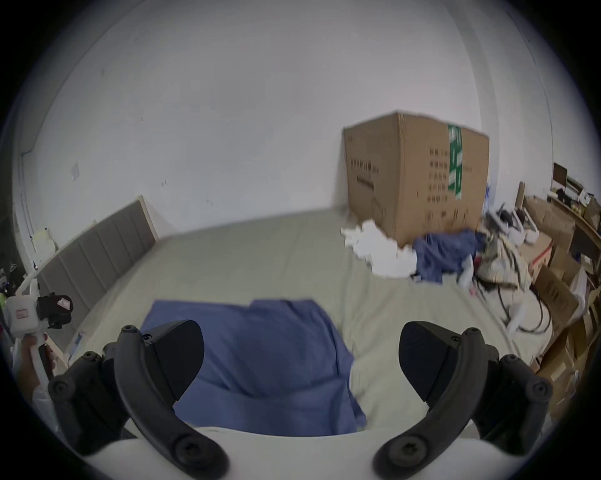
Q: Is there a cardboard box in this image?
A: yes
